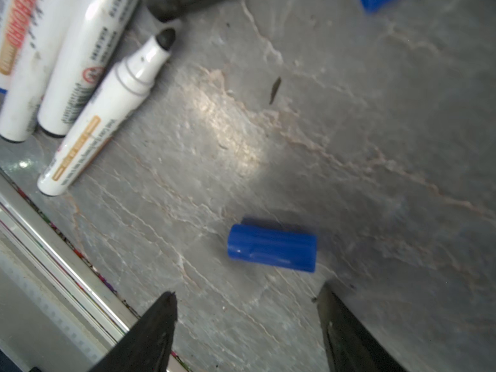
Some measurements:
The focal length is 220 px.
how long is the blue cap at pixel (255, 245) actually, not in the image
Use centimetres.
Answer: 3.4 cm
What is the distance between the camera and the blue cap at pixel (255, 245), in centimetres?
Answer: 8.4 cm
